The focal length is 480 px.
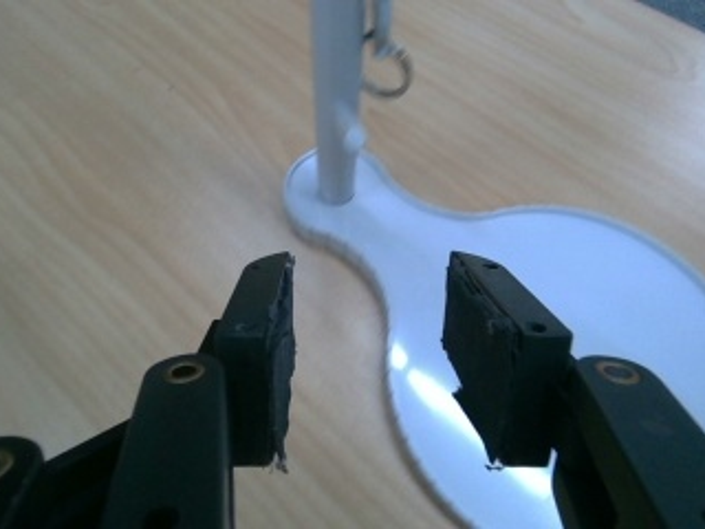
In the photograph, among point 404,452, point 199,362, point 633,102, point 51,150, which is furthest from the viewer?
point 633,102

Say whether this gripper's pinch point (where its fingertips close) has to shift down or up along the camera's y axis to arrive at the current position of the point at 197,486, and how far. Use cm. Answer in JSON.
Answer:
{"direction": "down", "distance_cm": 1.7}

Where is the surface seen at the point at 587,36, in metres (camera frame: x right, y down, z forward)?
(0.163, -0.159, 0.339)

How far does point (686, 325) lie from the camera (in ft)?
0.770

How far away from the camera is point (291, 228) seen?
0.873ft

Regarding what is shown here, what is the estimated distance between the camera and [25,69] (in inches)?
12.44

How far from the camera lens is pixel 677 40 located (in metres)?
0.339

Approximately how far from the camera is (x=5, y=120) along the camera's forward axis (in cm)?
29.7

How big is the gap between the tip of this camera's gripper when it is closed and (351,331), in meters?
0.131

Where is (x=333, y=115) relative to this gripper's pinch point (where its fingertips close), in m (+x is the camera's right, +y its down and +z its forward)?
(-0.011, -0.069, 0.088)

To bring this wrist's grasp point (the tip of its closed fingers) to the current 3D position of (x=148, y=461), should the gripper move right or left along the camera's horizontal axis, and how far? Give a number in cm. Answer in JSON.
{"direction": "left", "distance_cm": 2.6}

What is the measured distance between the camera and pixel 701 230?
10.74 inches

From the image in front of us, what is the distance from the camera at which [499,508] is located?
0.197 m

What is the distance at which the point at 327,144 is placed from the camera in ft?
0.719

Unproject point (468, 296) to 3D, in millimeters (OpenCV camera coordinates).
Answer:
(22, 6, 92)

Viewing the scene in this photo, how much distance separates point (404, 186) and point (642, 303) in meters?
0.135

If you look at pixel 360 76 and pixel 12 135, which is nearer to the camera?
pixel 360 76

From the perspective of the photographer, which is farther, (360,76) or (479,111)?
(479,111)

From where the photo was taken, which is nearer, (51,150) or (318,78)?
(318,78)

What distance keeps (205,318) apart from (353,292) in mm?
77

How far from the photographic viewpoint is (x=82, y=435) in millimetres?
216

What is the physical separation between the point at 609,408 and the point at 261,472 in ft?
0.600

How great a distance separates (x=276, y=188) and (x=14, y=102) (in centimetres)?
19.2

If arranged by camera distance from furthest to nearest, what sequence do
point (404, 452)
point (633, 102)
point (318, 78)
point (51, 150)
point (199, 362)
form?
point (633, 102) → point (51, 150) → point (404, 452) → point (318, 78) → point (199, 362)

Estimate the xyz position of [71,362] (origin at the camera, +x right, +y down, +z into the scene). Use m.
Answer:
(-0.140, 0.049, 0.230)

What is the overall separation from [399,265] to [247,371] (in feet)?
0.573

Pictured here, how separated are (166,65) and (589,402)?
0.338 meters
